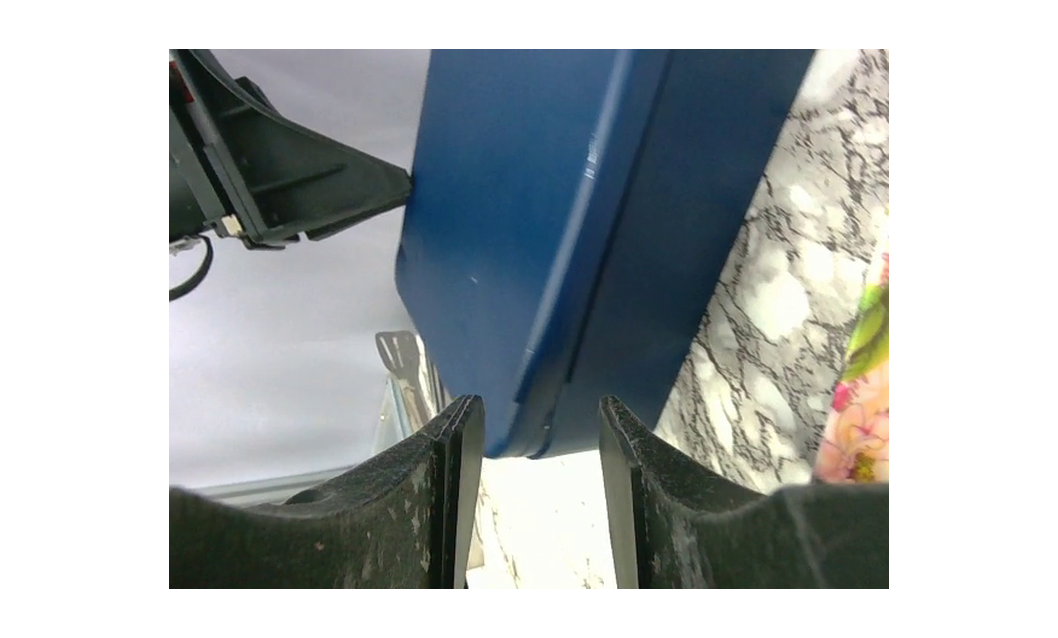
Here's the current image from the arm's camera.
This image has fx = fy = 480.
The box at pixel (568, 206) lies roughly 61 mm from the fingertips.
